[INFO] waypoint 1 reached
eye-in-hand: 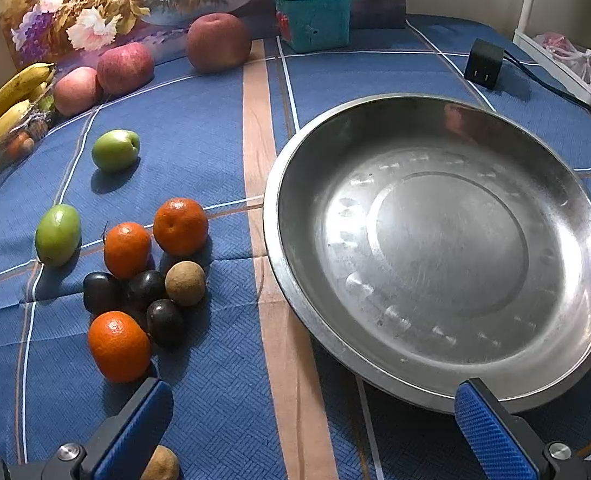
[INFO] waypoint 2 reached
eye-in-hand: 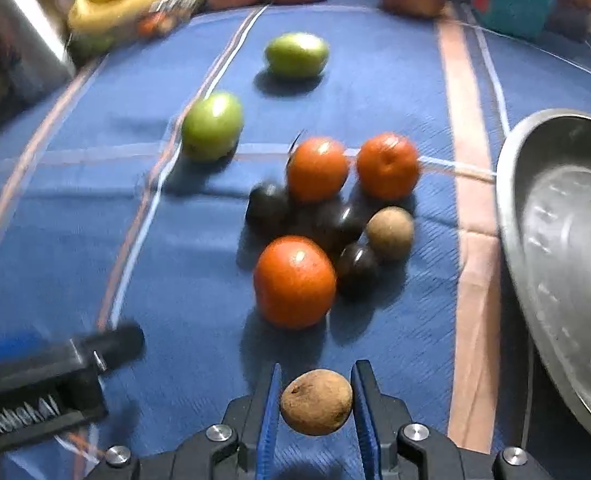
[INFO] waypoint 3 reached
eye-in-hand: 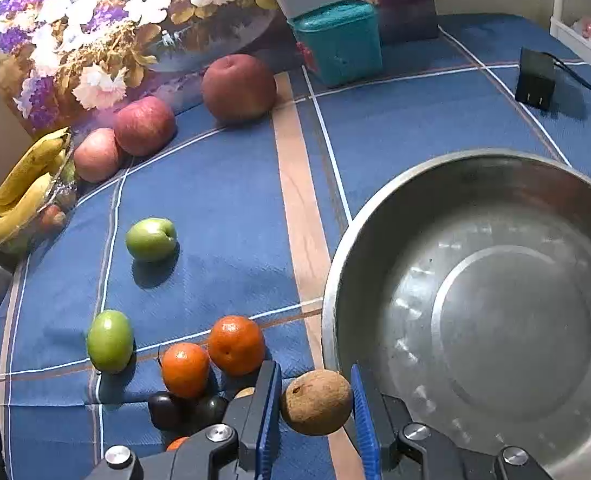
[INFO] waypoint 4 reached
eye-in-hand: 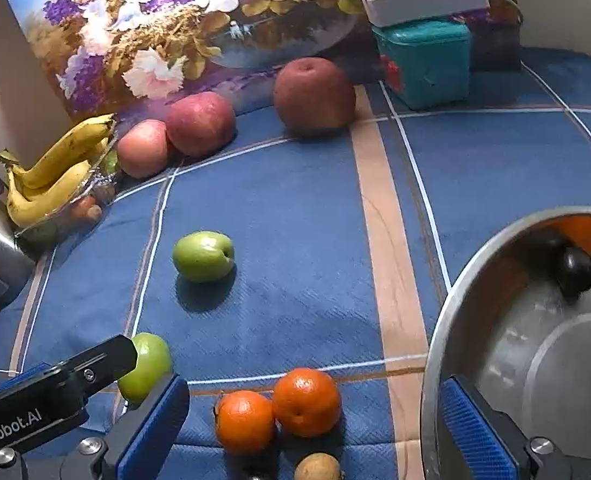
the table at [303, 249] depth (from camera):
22.9 centimeters
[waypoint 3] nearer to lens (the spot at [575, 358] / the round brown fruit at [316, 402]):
the round brown fruit at [316, 402]
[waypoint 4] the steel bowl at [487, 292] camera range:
15.3 centimeters
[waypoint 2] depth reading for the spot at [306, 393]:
9.9 centimeters
